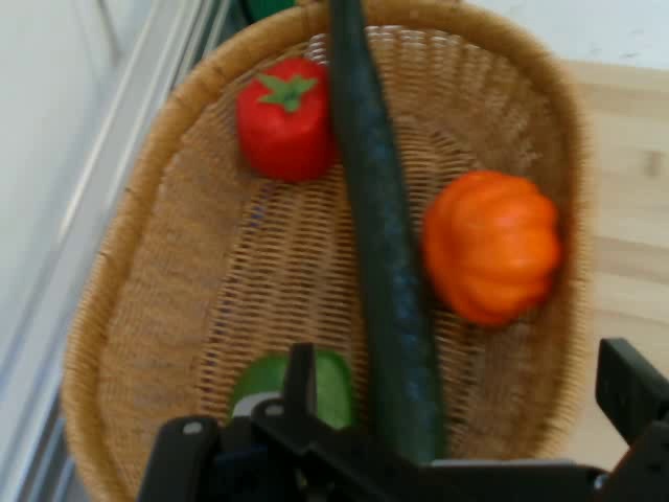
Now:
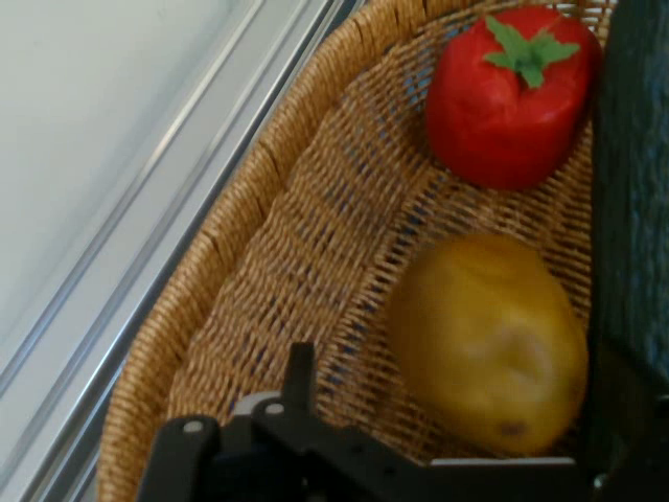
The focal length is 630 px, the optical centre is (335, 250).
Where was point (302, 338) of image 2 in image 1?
[192, 311]
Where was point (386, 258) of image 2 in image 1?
[240, 246]
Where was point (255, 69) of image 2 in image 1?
[130, 142]
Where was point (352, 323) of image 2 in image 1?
[226, 293]
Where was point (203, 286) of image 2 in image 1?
[107, 287]
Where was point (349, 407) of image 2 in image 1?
[232, 345]
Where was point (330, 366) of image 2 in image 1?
[216, 324]
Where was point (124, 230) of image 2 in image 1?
[58, 282]
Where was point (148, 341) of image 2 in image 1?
[79, 327]
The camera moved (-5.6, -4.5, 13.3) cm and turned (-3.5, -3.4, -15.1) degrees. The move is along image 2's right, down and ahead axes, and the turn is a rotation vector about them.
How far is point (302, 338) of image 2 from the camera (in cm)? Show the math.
In image 1: (192, 311)
Lens distortion: small
Without the rotation = (192, 311) rotated by (3.5, 3.4, 15.1) degrees = (225, 238)
Disparity in y = 238 - 338 = -100 px
Pixels from centre = 238 - 250 = -12 px
Depth = (focal length * move down - pixels from centre * move ahead) / disparity = (630 * (-4.5) - (-12) * 13.3) / (-100) = (-2835 - (-159.6)) / (-100) = -2675.4 / (-100) = 26.8 cm
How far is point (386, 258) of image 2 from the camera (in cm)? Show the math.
In image 1: (240, 246)
Lens distortion: small
Without the rotation = (240, 246) rotated by (3.5, 3.4, 15.1) degrees = (287, 188)
Disparity in x = 287 - 386 = -99 px
Pixels from centre = 287 - 335 = -48 px
Depth = (focal length * move right - pixels from centre * move ahead) / disparity = (630 * (-5.6) - (-48) * 13.3) / (-99) = (-3528 - (-638.4)) / (-99) = -2889.6 / (-99) = 29.2 cm
